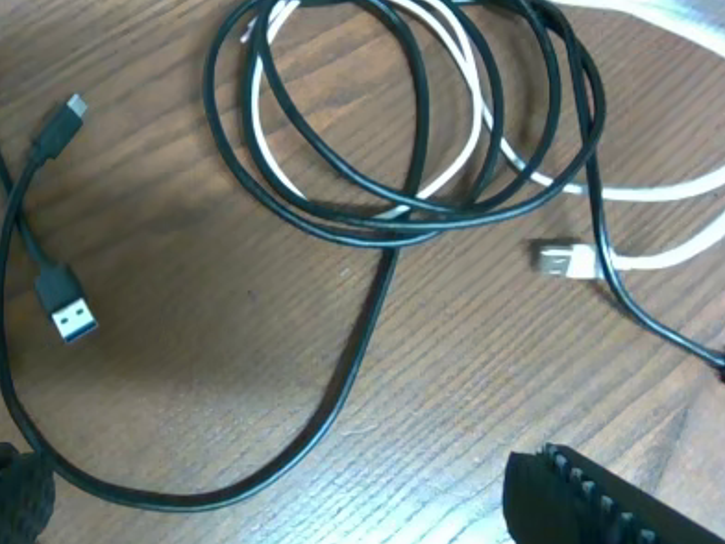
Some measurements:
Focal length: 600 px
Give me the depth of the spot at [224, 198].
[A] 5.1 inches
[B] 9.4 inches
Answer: B
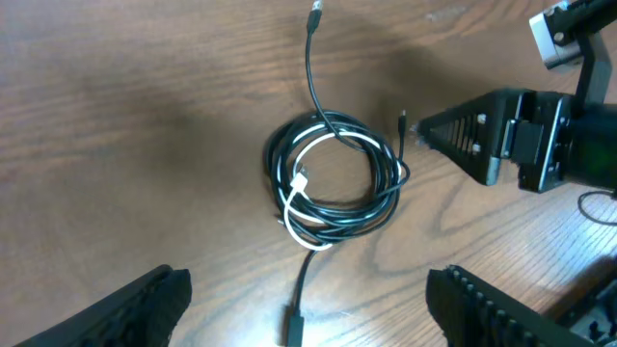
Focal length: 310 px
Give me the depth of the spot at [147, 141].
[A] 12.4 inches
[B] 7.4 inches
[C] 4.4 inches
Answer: A
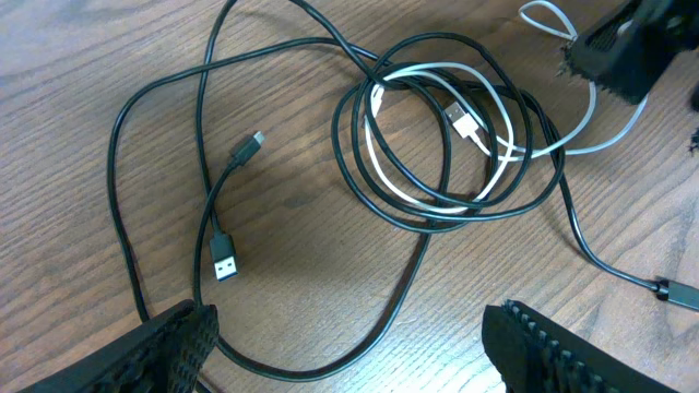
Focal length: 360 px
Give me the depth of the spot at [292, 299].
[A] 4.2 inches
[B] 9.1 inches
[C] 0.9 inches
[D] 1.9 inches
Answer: B
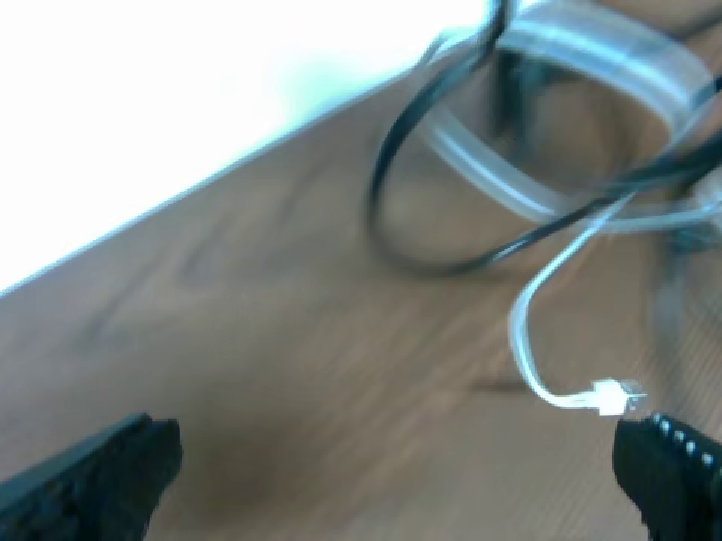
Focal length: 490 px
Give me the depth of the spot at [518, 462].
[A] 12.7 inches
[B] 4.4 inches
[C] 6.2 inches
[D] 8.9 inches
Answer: A
